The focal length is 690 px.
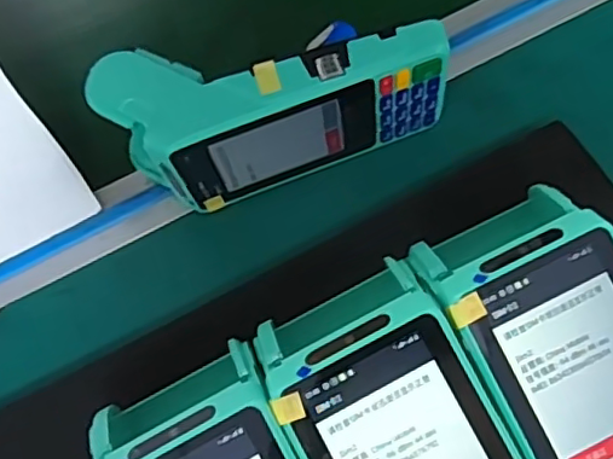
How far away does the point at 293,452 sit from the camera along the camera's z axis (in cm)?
26.5

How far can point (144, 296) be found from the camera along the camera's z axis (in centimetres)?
38.3

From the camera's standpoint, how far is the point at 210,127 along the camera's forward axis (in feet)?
1.031

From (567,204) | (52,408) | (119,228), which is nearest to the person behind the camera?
(567,204)

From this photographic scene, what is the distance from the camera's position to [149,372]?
34.5cm

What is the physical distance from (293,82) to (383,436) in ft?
0.523

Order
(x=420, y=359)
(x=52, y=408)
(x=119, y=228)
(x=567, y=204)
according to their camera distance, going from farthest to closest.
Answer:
(x=119, y=228), (x=52, y=408), (x=567, y=204), (x=420, y=359)

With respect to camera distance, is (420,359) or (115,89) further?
(115,89)

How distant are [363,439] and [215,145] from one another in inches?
5.93

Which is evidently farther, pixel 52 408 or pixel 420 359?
pixel 52 408

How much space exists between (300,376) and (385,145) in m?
0.156

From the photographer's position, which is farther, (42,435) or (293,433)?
(42,435)

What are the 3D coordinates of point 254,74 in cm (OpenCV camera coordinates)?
(-2.3, -7.2, 32.1)

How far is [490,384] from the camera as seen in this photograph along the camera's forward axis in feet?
0.881

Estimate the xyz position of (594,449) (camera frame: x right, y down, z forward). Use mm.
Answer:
(112, 86, 266)

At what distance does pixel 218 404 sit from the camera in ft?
0.894

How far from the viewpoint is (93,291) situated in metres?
0.383

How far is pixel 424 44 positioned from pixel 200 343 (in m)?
0.186

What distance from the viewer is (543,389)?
26.8cm

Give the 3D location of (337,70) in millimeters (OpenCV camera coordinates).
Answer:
(15, -73, 318)

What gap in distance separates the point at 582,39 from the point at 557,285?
18.7 centimetres

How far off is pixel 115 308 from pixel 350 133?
158 millimetres

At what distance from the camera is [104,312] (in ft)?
1.249
